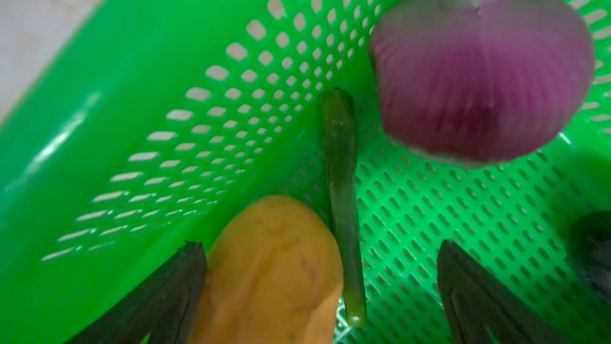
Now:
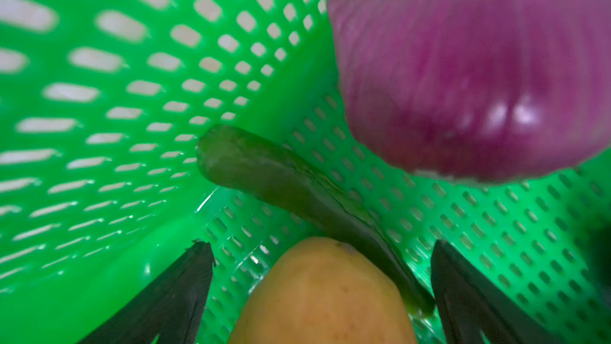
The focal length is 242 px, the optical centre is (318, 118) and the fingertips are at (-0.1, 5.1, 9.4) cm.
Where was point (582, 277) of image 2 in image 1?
[565, 263]
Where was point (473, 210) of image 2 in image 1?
[474, 203]
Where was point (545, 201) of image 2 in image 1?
[533, 198]
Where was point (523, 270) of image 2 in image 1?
[516, 255]
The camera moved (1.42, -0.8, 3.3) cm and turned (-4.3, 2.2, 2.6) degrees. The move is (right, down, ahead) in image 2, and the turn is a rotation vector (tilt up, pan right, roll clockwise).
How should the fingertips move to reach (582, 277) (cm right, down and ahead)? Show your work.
Same point in image 1: (565, 263)
Lens distortion: small
Without the rotation = (565, 263) rotated by (4.3, -2.2, -2.6) degrees = (543, 225)
Disparity in y = 225 - 277 = -52 px
Pixels from centre = 225 - 118 = 107 px
Depth = (focal length * move down - pixels from centre * move ahead) / disparity = (242 * (-0.8) - 107 * 3.3) / (-52) = (-193.6 - 353.1) / (-52) = -546.7 / (-52) = 10.5 cm
Right of the camera ~ 11.5 cm
Down from the camera ~ 6.5 cm
Offset = (right, down, depth) - fingertips = (11.5, 6.5, 10.5) - (-0.1, 5.1, 9.4) = (11.6, 1.4, 1.1) cm
Between the fingers? no
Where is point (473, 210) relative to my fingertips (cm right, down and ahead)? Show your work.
Same point in image 1: (474, 203)
Lens distortion: small
Without the rotation = (474, 203) rotated by (4.3, -2.2, -2.6) degrees = (461, 175)
Disparity in y = 175 - 210 = -35 px
Pixels from centre = 175 - 118 = 57 px
Depth = (focal length * move down - pixels from centre * move ahead) / disparity = (242 * (-0.8) - 57 * 3.3) / (-35) = (-193.6 - 188.1) / (-35) = -381.7 / (-35) = 10.9 cm
Right of the camera ~ 7.0 cm
Down from the camera ~ 3.9 cm
Offset = (right, down, depth) - fingertips = (7.0, 3.9, 10.9) - (-0.1, 5.1, 9.4) = (7.1, -1.2, 1.5) cm
Between the fingers? no
